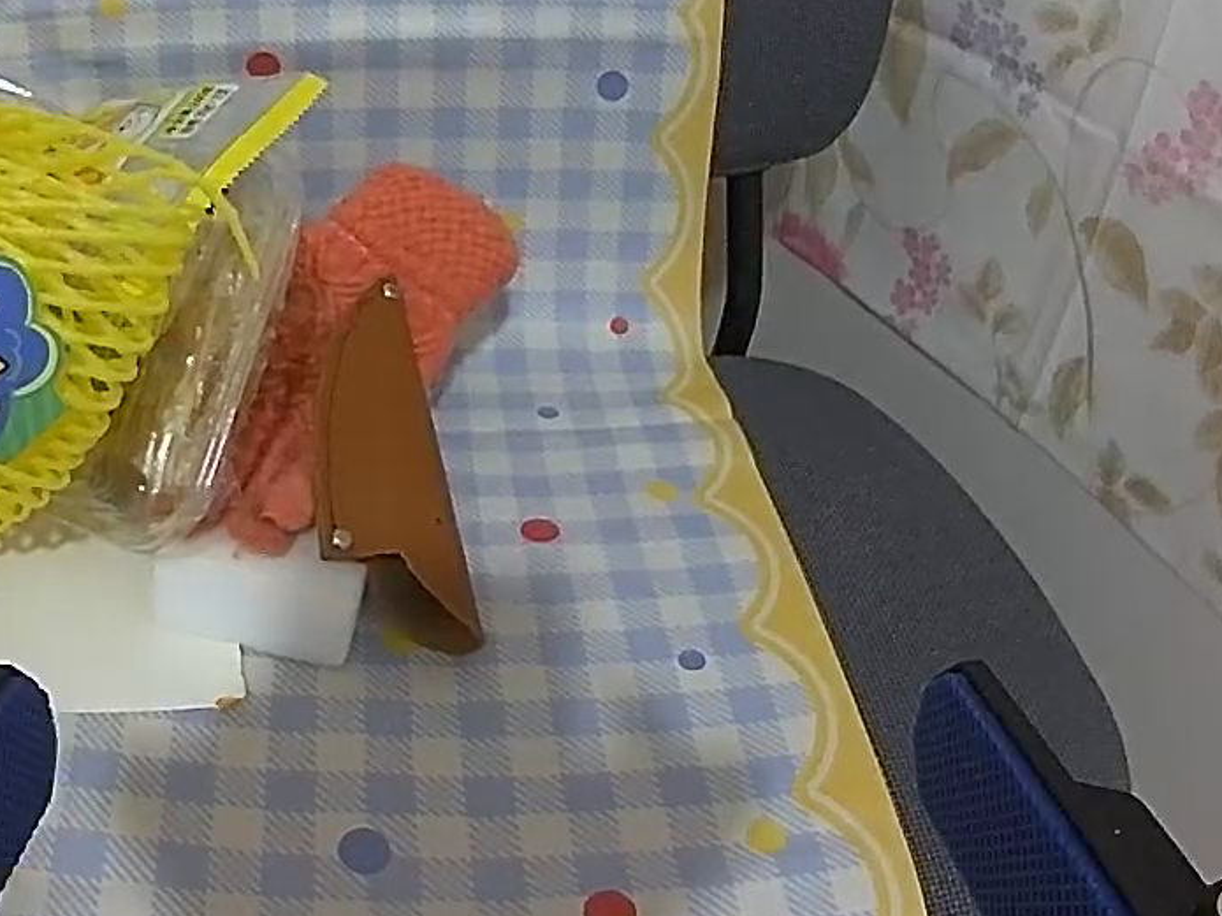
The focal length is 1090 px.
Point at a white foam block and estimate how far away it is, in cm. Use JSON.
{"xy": [296, 603], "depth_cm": 34.5}
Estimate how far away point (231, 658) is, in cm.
34.7
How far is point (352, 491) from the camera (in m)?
0.361
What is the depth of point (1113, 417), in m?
0.516
